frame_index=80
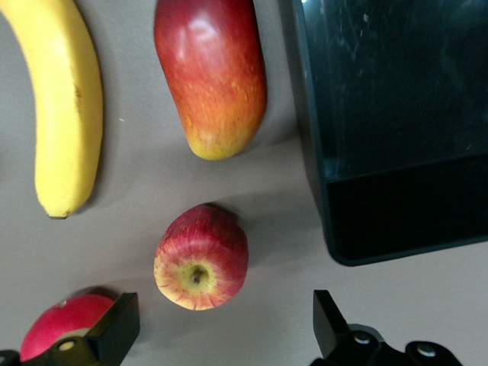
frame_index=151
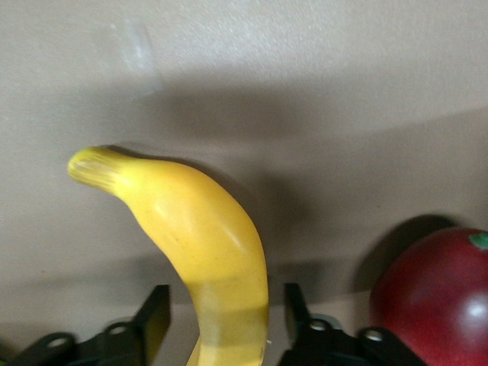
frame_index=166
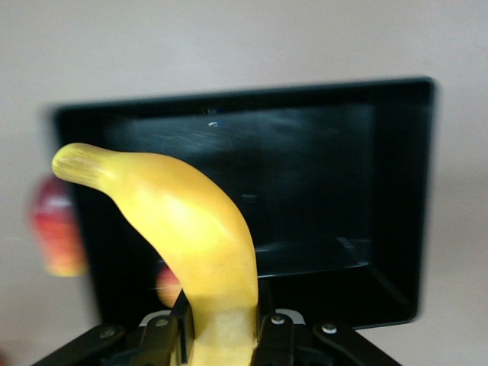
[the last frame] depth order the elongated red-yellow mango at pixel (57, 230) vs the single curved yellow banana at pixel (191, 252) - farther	The elongated red-yellow mango.
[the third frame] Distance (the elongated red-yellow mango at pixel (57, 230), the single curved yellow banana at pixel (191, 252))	24.1 centimeters.
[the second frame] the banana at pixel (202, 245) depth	11.6 centimeters.
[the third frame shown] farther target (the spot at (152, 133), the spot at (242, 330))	The spot at (152, 133).
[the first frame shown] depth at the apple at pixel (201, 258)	19.4 centimeters.
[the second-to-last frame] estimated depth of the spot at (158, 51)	11.9 centimeters.
